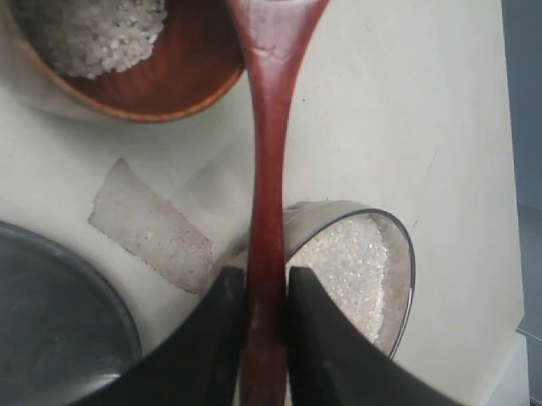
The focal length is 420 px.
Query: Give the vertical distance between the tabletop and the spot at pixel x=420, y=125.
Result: 0.0 cm
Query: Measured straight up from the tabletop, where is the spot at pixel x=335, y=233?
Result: 6.0 cm
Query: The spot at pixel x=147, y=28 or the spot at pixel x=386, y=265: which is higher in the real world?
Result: the spot at pixel x=386, y=265
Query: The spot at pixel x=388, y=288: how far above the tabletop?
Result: 5.3 cm
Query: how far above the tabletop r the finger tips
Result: 9.7 cm
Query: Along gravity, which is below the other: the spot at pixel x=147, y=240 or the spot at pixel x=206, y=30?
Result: the spot at pixel x=147, y=240
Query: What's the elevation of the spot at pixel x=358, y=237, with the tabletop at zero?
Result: 5.6 cm
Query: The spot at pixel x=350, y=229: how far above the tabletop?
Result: 5.7 cm
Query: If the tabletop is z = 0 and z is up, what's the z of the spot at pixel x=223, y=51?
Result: 6.7 cm
